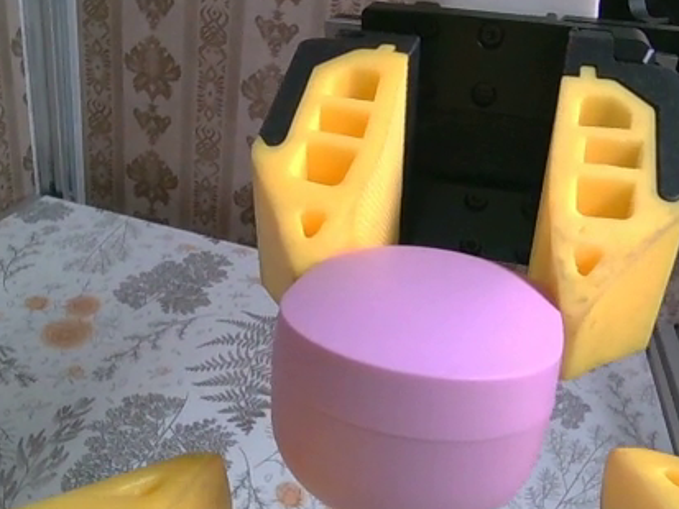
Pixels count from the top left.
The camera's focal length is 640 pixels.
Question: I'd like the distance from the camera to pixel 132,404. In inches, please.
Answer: It's 20.0in away.

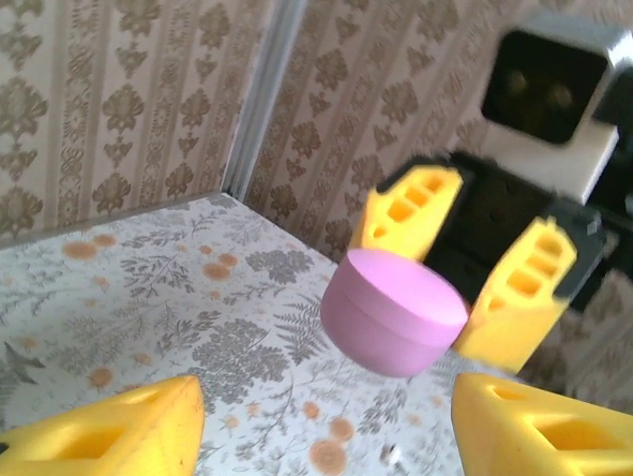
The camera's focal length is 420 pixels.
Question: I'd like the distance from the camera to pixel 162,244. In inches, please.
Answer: It's 24.6in away.

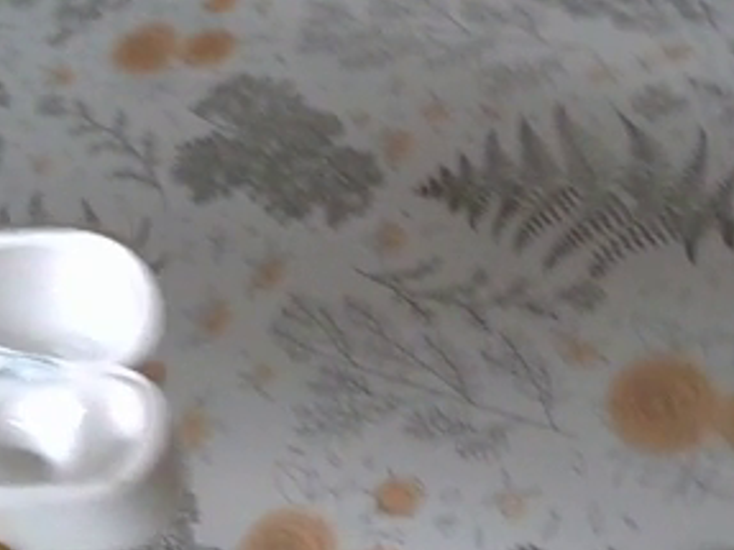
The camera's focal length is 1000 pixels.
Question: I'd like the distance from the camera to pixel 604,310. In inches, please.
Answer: It's 17.9in away.

